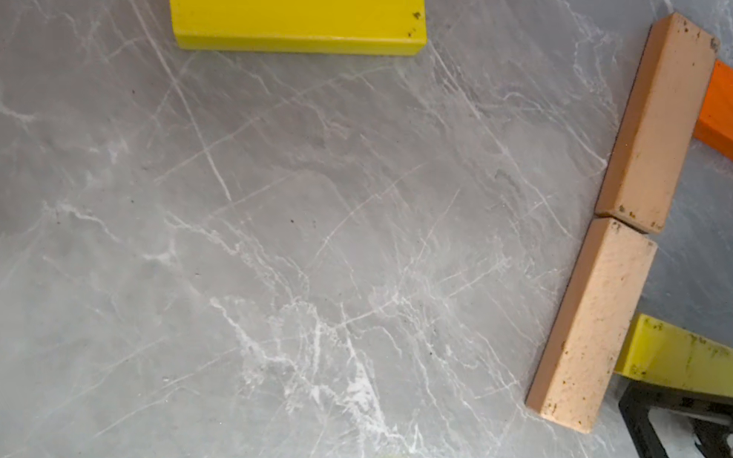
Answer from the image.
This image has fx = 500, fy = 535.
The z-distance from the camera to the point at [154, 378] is 0.188 metres.
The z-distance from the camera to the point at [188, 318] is 0.191 metres.
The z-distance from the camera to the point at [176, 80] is 0.195 metres.
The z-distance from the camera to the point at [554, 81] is 0.226 metres.
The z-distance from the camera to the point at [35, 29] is 0.186 metres.
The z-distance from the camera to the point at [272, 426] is 0.195 metres.
